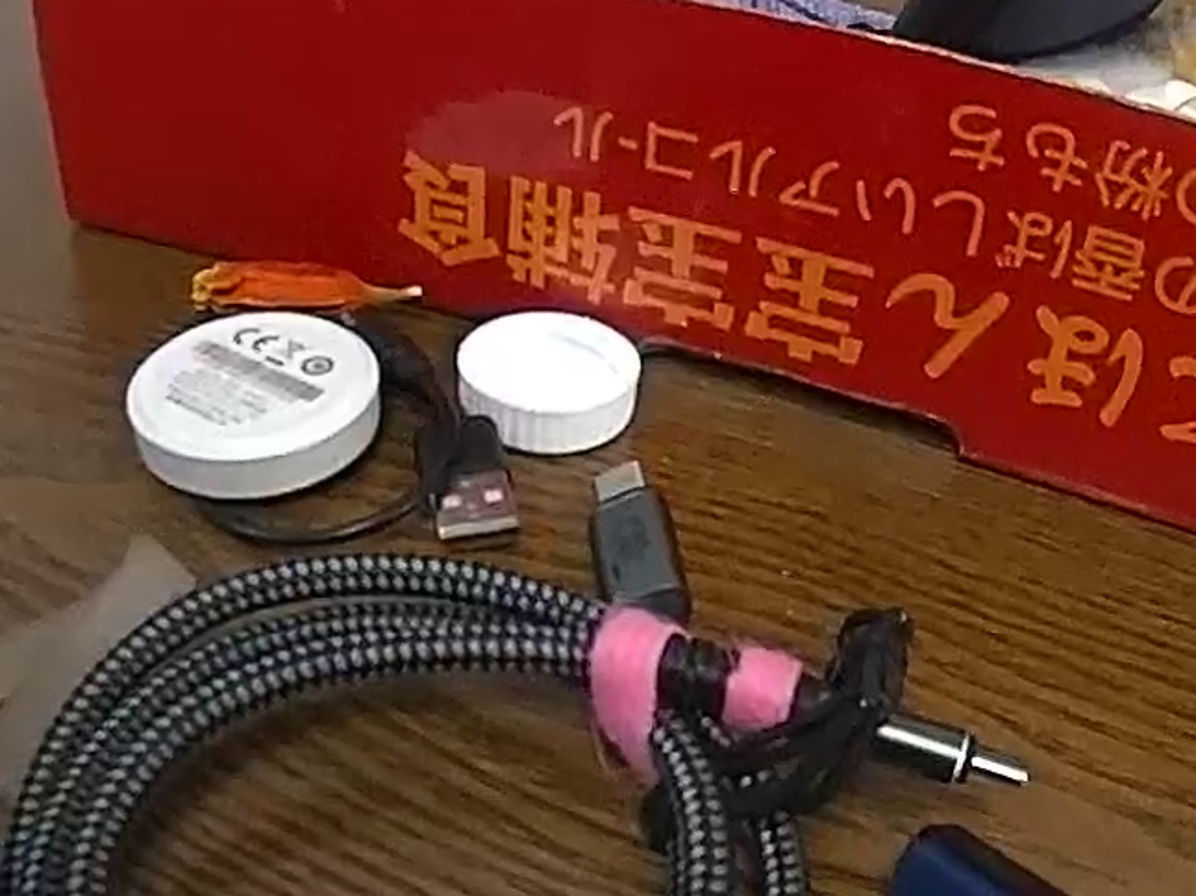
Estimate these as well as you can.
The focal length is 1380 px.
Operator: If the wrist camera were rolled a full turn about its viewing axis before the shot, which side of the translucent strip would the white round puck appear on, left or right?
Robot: right
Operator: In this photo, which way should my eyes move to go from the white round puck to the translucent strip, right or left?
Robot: left
